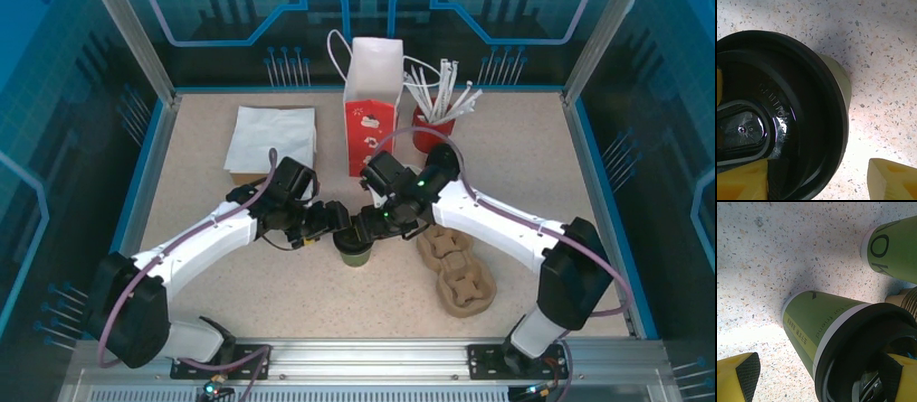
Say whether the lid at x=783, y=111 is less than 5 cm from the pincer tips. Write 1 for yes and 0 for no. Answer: 1
